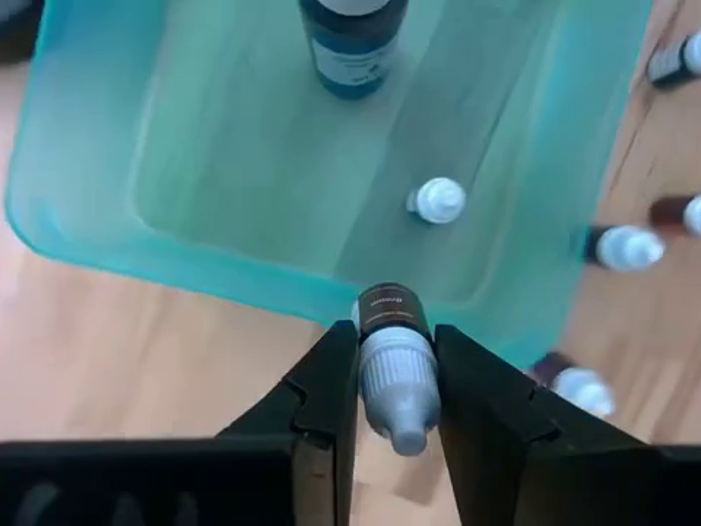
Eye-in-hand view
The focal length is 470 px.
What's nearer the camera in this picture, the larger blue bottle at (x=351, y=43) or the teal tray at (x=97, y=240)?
The larger blue bottle
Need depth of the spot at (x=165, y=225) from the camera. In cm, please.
21.6 centimetres
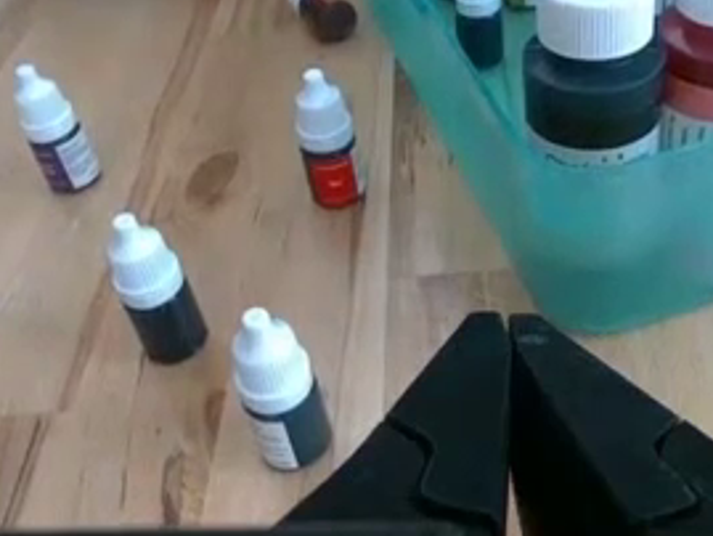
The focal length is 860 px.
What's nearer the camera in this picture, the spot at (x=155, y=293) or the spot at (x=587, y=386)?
The spot at (x=587, y=386)
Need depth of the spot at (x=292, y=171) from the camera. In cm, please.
31.6 centimetres
